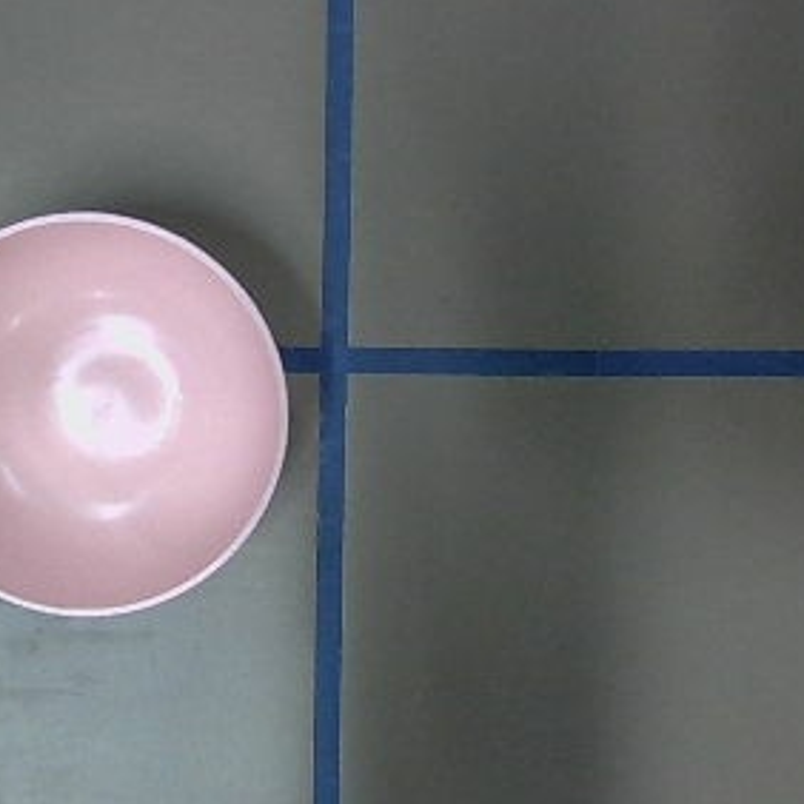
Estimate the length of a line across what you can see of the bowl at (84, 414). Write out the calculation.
Actual size ~ 13.4 cm
Opposite edges: (84, 215), (84, 614)
Apparent size = 614 - 215 = 399 px
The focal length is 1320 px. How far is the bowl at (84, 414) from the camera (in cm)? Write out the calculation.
Distance from the camera = focal length * actual size / apparent size = 1320 * 13.4 / 399 = 44.3 cm
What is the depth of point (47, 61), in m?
0.48
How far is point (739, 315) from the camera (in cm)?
49.1
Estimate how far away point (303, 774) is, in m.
0.50
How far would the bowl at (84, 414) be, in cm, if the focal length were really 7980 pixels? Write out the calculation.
Distance from the camera = focal length * actual size / apparent size = 7980 * 13.4 / 399 = 268.0 cm
